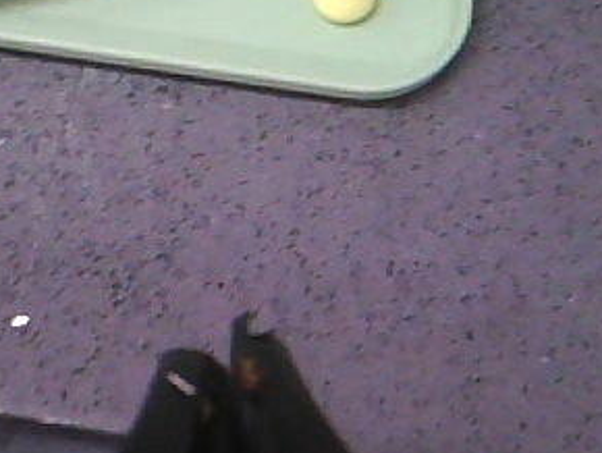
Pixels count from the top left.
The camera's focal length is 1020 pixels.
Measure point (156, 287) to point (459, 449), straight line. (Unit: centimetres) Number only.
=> 9.9
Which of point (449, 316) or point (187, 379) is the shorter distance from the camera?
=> point (187, 379)
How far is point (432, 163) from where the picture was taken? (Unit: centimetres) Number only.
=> 33.2
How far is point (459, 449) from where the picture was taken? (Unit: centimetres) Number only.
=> 29.9
